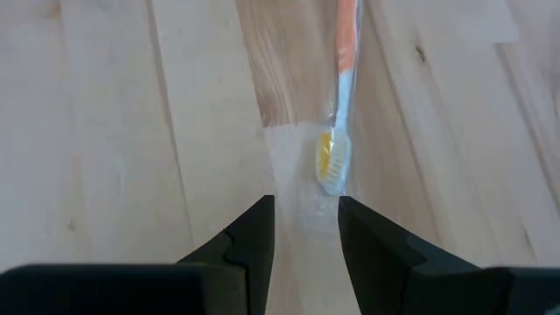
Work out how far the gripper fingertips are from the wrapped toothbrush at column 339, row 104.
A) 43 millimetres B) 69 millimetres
B)
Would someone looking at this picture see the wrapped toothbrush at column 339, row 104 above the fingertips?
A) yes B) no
A)
